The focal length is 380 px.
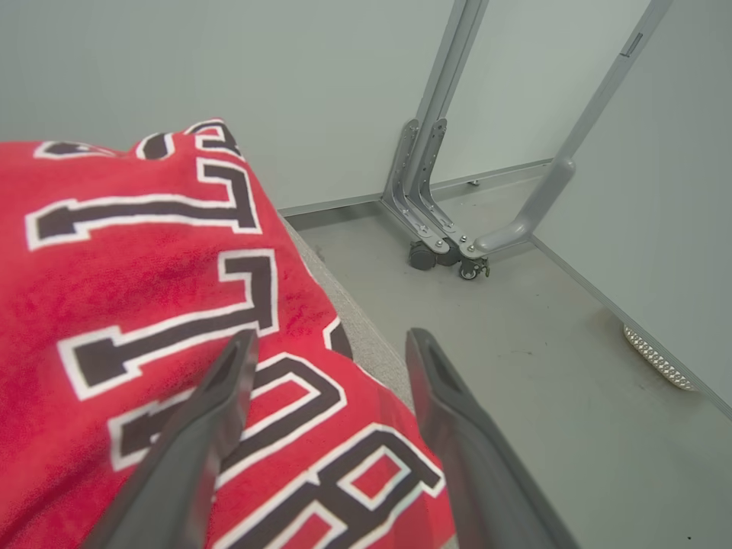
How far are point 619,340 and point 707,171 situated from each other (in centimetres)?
37.1

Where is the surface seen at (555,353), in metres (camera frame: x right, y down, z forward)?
(0.349, 0.148, 0.728)

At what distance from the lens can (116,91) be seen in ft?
1.49

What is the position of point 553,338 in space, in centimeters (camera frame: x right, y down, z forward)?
(35.6, 12.6, 75.5)

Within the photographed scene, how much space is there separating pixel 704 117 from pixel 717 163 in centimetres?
6.4

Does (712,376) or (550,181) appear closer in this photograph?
(712,376)

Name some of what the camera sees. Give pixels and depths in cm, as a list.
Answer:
- floor (562, 382): 68.0 cm

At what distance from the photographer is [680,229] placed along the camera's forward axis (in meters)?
0.59

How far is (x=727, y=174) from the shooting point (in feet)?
1.76

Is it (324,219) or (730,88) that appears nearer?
(730,88)

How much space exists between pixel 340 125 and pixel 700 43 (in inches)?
19.64

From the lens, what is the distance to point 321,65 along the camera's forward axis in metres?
0.59

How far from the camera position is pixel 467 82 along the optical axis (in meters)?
0.75

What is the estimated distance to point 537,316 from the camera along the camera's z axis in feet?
2.60

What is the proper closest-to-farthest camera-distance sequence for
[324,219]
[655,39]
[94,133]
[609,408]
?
[94,133]
[655,39]
[609,408]
[324,219]

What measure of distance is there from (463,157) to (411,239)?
22.6cm

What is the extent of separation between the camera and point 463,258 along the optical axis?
0.81 meters

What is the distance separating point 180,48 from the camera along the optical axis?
0.47 meters
